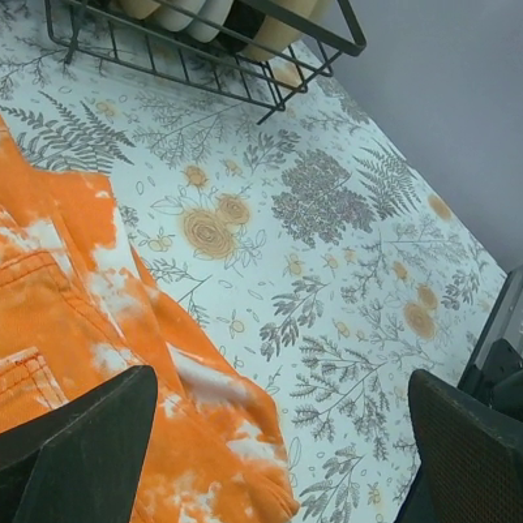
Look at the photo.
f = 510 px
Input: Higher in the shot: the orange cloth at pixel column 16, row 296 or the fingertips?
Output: The orange cloth at pixel column 16, row 296
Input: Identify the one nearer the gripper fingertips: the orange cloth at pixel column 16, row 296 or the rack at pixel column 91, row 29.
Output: The orange cloth
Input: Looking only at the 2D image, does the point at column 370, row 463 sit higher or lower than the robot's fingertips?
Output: Lower
